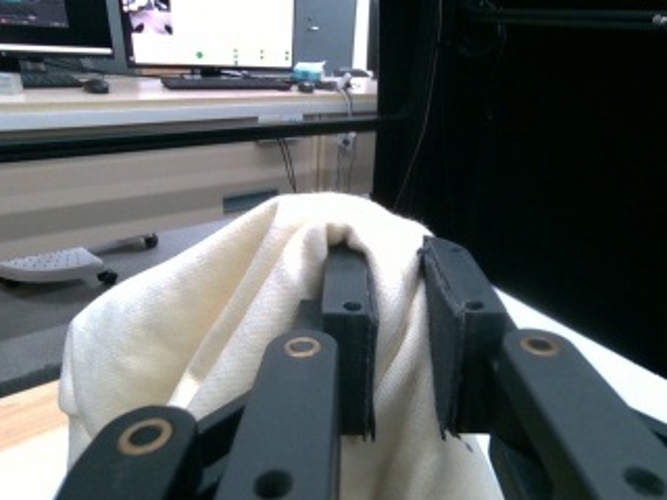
Work out how far point (38, 286) is from the camera's viewpoint. [m] Digits only. 1.75
camera to point (146, 198) distance pls
[m] Digits only. 1.43
camera to point (257, 401) distance pls
[m] Digits only. 0.06
What's the depth to point (428, 455), in m? Digits only. 0.09
If I drew a straight line from point (428, 455) to point (38, 286), how long would it be, in m? Digits only. 2.01
Give me the depth of point (403, 353). [m] Digits only. 0.09
